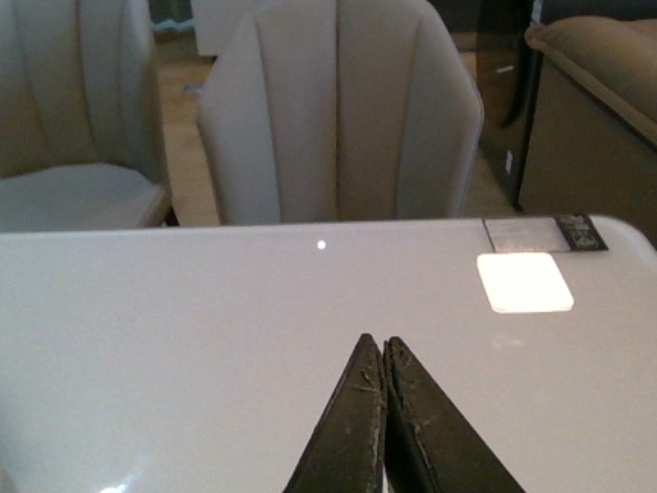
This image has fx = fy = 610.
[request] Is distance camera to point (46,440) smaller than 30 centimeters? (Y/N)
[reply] N
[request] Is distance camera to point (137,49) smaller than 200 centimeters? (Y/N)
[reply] Y
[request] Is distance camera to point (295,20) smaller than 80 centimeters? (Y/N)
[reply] N
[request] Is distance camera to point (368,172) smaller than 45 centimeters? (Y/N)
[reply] N
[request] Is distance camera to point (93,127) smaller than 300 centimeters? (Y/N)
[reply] Y
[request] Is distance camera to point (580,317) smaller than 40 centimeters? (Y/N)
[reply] N
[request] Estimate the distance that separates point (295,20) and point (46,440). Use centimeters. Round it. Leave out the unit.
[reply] 74
